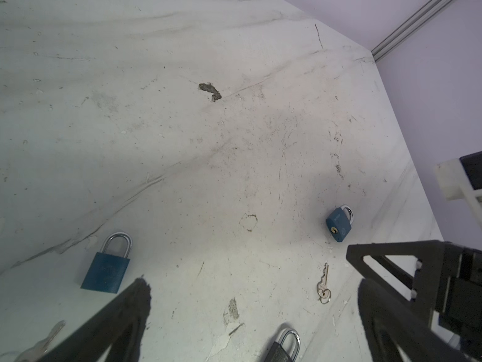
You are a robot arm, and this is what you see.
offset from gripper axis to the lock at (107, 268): 11cm left; 5cm down.
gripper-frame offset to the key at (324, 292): 9cm right; 17cm down; 12cm forward.
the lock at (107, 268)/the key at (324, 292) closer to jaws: The lock.
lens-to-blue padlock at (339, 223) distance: 32cm.
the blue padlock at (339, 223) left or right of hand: Right.
